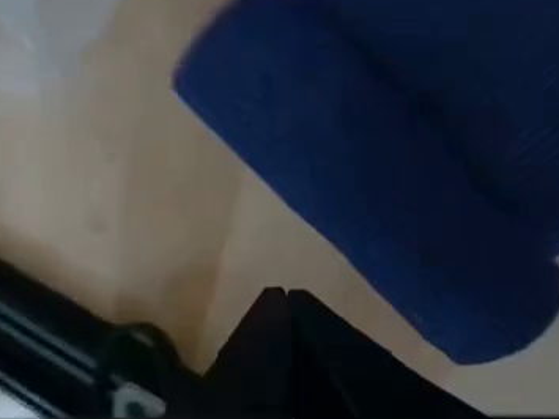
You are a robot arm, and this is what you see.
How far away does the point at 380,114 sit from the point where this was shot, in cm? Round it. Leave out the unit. 11
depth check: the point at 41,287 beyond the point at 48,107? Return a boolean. True
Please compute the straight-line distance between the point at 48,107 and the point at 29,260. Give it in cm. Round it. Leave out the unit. 8
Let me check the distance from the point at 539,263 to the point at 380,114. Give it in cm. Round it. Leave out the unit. 5
